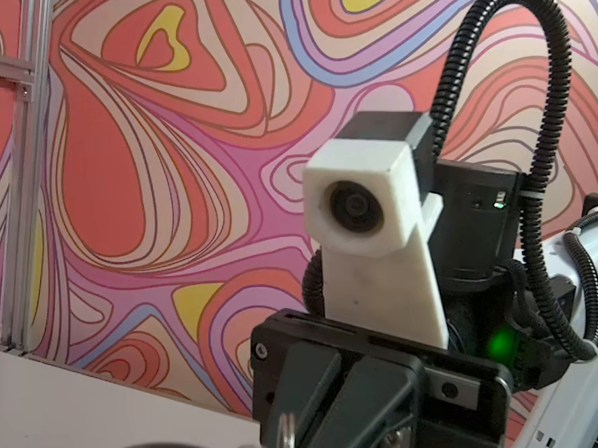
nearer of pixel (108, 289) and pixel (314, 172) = pixel (314, 172)
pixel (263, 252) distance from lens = 75.4 cm
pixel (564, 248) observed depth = 36.2 cm
